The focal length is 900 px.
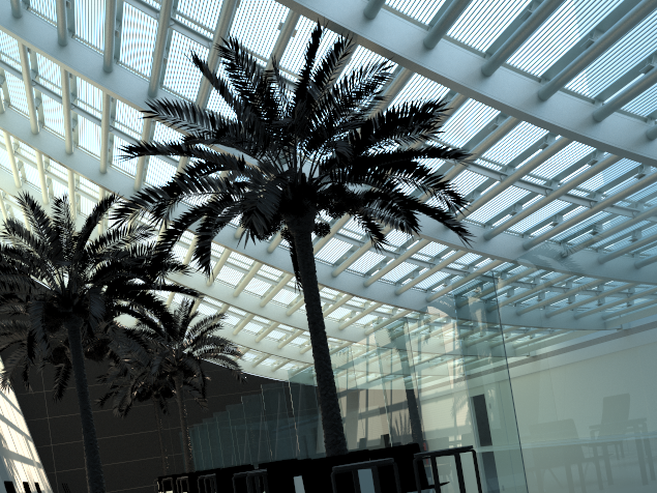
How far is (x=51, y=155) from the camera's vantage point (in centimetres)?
2432

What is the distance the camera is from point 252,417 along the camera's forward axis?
75.8ft

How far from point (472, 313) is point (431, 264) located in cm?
1329

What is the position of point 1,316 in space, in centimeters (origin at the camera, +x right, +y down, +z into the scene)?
(-1464, 317, 4094)

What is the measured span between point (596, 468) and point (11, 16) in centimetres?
1501

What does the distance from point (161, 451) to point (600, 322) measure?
32596 millimetres

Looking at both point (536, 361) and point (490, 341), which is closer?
point (536, 361)

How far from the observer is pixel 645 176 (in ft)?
52.5

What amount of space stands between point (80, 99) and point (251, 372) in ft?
74.8

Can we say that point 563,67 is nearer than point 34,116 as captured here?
Yes

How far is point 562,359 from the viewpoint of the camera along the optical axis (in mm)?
8686

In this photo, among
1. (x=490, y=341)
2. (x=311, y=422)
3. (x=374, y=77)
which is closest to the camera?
(x=490, y=341)

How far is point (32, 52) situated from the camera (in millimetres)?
20822

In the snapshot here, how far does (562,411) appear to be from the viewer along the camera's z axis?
8727 mm

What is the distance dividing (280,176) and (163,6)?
5.18 m

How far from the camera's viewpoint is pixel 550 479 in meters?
9.00

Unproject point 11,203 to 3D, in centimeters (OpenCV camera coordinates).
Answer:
(-1115, -142, 3291)

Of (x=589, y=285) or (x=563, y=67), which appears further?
(x=563, y=67)

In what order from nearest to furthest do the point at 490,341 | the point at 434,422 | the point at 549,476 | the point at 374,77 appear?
the point at 549,476 < the point at 490,341 < the point at 434,422 < the point at 374,77

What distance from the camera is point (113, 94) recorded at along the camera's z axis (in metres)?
18.9

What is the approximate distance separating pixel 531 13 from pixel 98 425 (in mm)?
33002

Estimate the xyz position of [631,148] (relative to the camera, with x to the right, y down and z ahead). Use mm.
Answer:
(4708, -1491, 14320)

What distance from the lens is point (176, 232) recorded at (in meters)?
13.6
